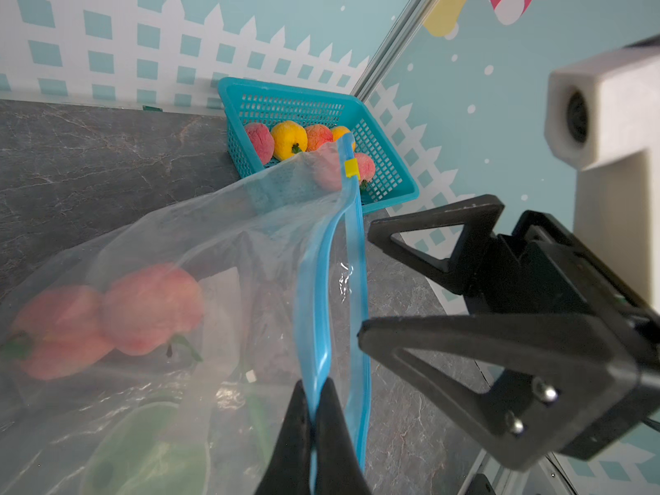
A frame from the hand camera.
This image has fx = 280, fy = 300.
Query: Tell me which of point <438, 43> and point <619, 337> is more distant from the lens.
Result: The more distant is point <438, 43>.
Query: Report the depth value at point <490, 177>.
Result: I'd estimate 574 mm.
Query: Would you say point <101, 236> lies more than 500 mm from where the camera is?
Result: no
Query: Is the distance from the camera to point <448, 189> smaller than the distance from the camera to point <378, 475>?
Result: no
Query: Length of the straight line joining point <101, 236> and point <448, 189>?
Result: Looks like 638 mm.
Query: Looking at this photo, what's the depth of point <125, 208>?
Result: I'd estimate 348 mm.
